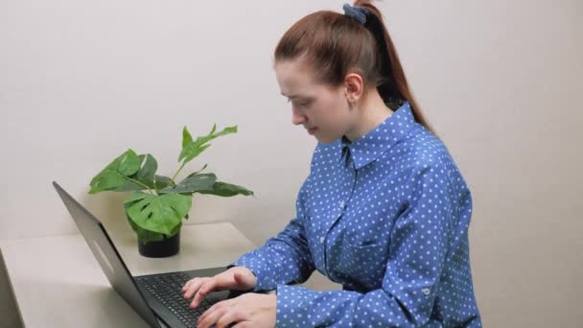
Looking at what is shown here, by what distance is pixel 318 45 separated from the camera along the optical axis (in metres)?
1.28

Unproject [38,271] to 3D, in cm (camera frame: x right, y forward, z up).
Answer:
(-58, 163, -25)

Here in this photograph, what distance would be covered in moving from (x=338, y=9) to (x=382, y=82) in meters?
0.73

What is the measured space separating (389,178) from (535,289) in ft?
5.08

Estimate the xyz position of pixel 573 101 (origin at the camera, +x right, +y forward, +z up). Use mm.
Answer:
(992, 2484, 221)

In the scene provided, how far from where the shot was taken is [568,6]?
2.39 meters

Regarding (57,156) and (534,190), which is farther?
(534,190)

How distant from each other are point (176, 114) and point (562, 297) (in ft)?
5.40

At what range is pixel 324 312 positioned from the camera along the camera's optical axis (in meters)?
1.21

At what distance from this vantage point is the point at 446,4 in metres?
2.20

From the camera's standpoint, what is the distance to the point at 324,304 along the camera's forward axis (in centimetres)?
122

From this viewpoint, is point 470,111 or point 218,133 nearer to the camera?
point 218,133

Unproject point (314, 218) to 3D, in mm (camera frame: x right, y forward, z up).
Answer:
(48, 1451, -111)

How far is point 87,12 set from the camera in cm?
177

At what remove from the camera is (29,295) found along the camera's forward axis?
1487 mm

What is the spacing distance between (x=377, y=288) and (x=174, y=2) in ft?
3.12

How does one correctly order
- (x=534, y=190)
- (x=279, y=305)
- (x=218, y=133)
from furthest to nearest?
(x=534, y=190), (x=218, y=133), (x=279, y=305)

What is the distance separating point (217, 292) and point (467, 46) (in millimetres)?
1268

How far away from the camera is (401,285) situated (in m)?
1.20

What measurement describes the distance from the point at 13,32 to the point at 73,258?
1.87ft

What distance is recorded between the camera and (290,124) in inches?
81.2

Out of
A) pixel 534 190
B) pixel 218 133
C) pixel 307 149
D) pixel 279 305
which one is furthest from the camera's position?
pixel 534 190

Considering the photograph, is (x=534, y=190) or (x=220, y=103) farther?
(x=534, y=190)
